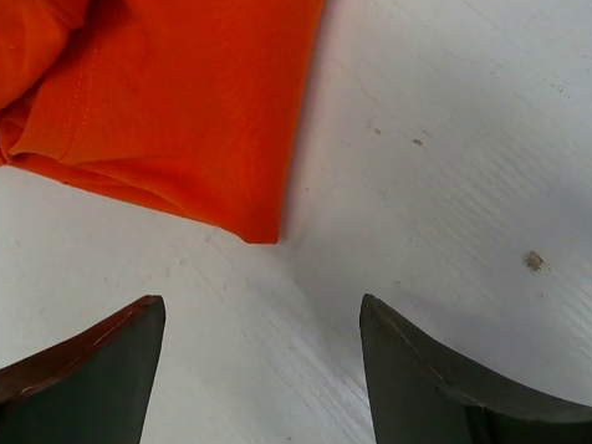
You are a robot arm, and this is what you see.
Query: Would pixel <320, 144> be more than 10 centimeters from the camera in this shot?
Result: yep
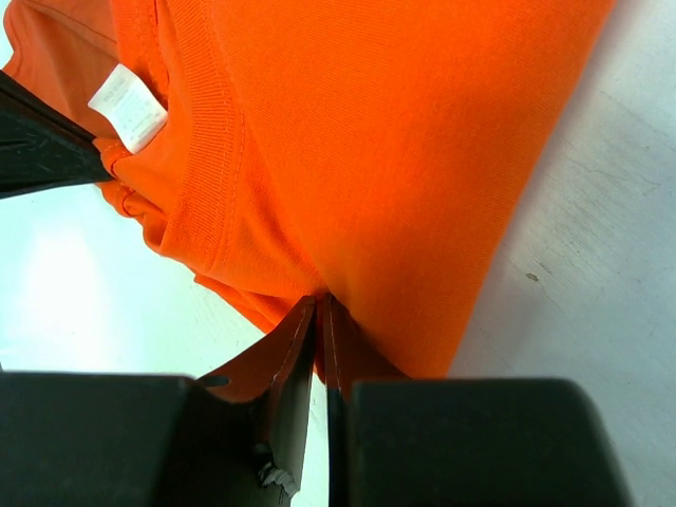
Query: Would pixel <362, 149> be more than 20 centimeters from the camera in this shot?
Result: nope
